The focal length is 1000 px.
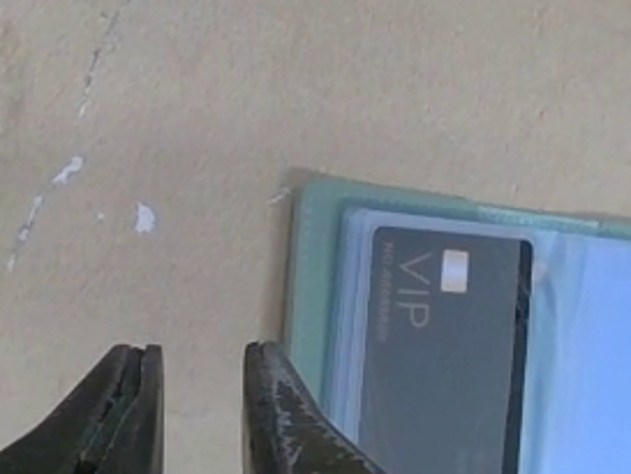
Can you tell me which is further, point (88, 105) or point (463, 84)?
point (463, 84)

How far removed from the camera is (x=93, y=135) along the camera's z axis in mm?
232

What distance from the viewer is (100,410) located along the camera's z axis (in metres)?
0.109

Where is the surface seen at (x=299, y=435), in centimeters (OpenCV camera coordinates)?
(-0.2, 2.0, 10.3)

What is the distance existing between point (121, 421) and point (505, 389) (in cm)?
18.6

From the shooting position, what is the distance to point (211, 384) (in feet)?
0.812

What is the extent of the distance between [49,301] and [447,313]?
103 mm

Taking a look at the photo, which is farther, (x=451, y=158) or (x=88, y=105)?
(x=451, y=158)

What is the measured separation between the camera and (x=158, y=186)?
240mm

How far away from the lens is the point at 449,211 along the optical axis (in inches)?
10.80

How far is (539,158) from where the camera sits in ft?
0.970

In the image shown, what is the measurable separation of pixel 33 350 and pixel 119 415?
0.415ft

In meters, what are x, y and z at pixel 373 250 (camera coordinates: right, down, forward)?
(0.014, 0.003, 0.254)

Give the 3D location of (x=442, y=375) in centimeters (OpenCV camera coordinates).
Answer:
(3.3, 3.6, 26.5)

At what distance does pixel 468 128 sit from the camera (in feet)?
0.929

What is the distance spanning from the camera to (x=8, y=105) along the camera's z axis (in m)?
0.222

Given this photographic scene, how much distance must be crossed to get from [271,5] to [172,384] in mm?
99

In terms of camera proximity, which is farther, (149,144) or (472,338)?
(472,338)

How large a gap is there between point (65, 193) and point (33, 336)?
34mm

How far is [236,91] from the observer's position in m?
0.249

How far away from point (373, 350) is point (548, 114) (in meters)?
0.095
